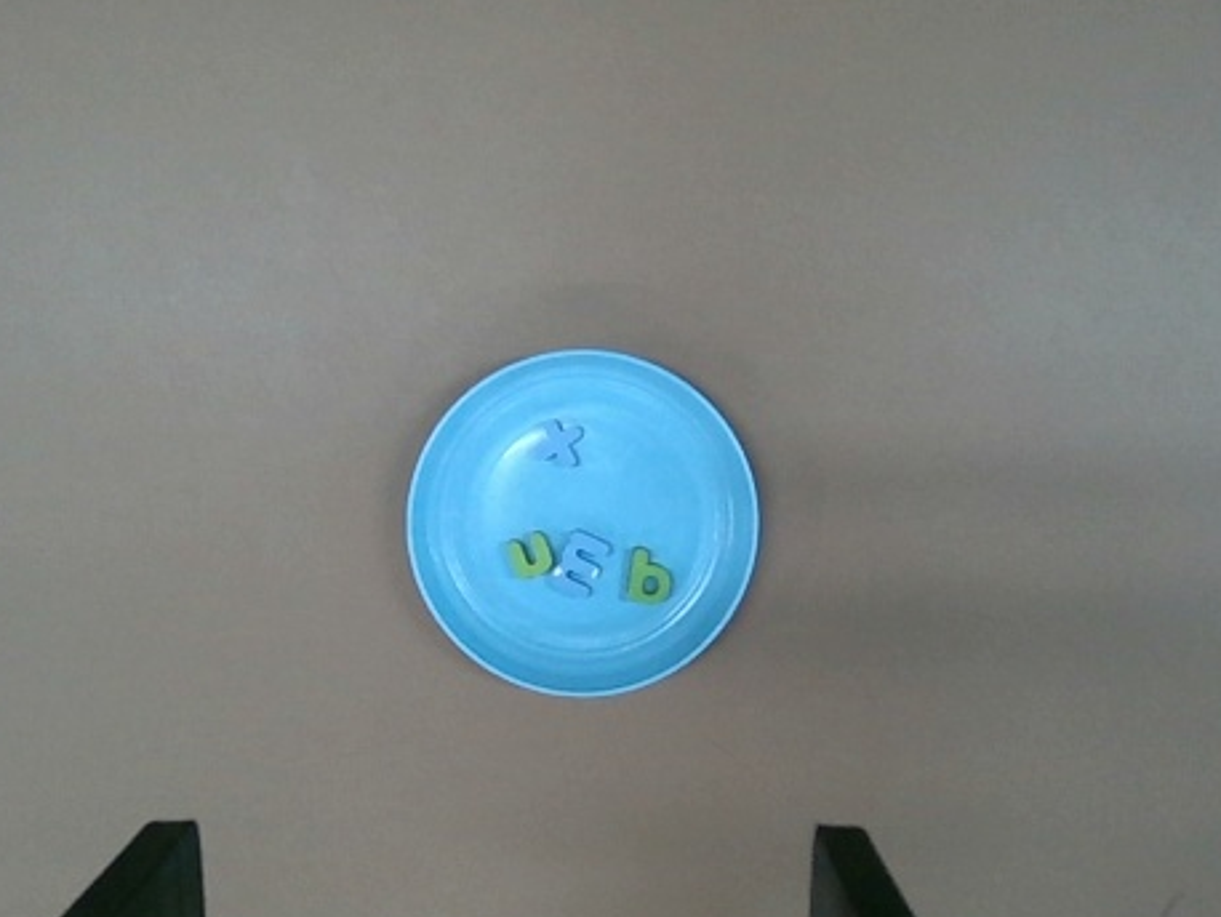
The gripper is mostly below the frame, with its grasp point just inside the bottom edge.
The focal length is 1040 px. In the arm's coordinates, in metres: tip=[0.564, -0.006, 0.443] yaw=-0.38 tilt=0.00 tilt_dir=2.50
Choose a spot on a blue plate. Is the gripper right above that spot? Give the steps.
Blue plate: at (582, 497)
Going straight down, the gripper lands at: (557, 534)
Offset right in the picture ≈ 0.015 m
Offset up in the picture ≈ 0.022 m
Picture right, in the arm's axes = (cos(yaw), sin(yaw)) = (cos(-0.38), sin(-0.38)) = (0.929, -0.371)
Picture up, in the arm's axes = (-sin(yaw), cos(yaw)) = (0.371, 0.929)
Move = offset right × picture right + offset up × picture up = 0.015 × (0.929, -0.371) + 0.022 × (0.371, 0.929) = (0.022, 0.015) m
New position = tip + move = (0.564, -0.006) + (0.022, 0.015) = (0.586, 0.009) m
Distance to move = √(0.022² + 0.015²) = 0.027 m
Lined up (within 0.02 m)? 0.027 ≥ 0.02, so no
